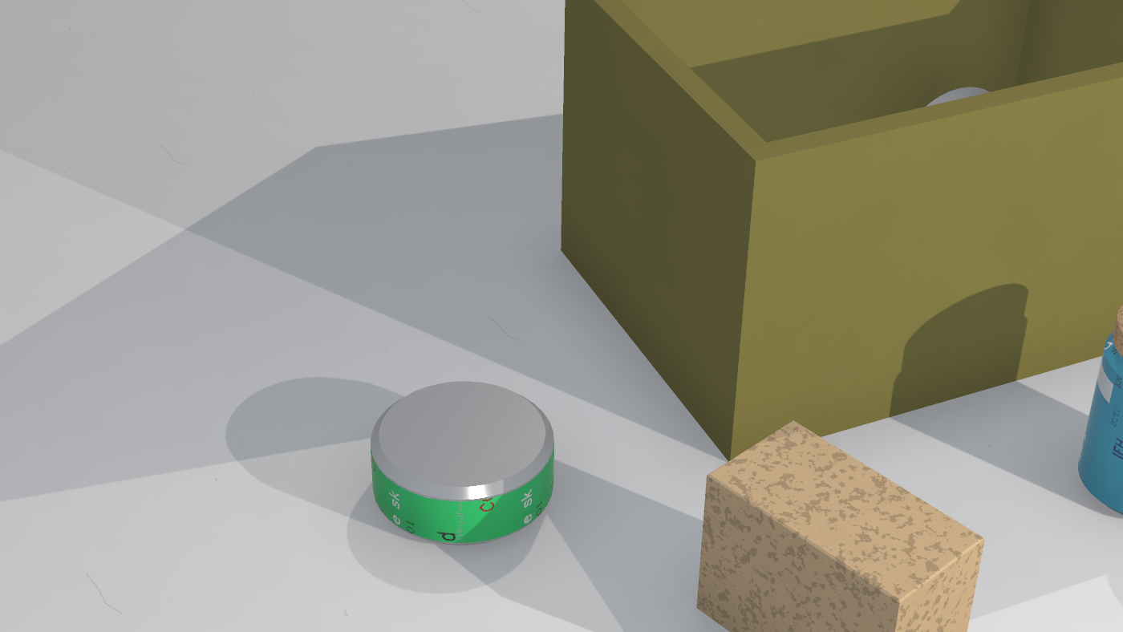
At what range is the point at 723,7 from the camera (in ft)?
3.314

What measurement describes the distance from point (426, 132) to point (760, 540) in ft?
1.532

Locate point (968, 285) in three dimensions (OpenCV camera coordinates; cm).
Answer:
(19.7, -1.5, 92.5)

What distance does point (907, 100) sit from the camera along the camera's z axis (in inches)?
43.37

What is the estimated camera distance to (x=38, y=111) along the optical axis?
118.9 centimetres

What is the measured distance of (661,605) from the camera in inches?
33.25

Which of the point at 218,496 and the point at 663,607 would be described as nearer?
the point at 663,607

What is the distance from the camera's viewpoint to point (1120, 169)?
92.5 cm

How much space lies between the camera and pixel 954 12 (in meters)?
1.079

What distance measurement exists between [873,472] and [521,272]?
30.9 centimetres

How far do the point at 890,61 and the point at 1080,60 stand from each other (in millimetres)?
105

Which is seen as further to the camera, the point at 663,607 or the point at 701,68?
the point at 701,68

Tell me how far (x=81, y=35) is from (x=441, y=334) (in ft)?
1.366

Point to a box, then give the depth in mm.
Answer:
(828, 546), 762 mm

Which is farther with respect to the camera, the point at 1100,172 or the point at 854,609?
the point at 1100,172

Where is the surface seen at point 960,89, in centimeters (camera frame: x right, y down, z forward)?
(22.2, -12.6, 106.7)

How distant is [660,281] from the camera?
37.44 inches

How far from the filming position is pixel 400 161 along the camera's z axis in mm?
1146
